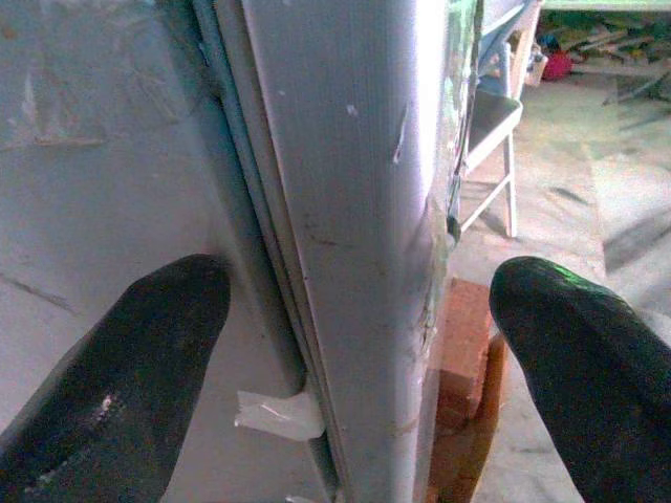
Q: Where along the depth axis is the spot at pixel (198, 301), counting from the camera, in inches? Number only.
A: 3.2
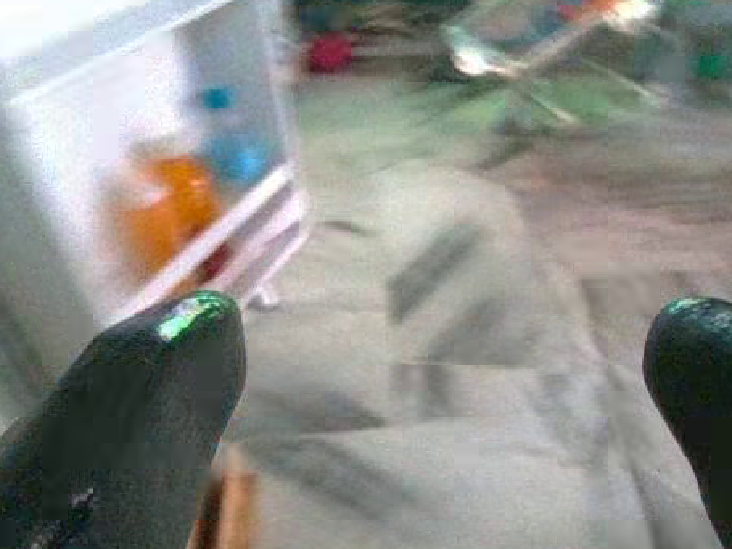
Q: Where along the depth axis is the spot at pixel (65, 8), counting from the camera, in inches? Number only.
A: 23.8
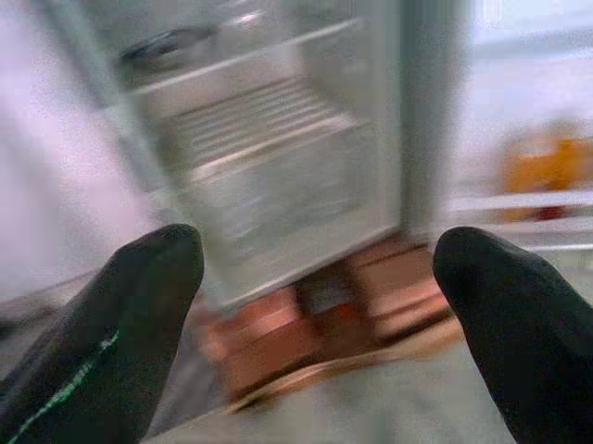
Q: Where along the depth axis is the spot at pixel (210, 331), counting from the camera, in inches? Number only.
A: 31.0
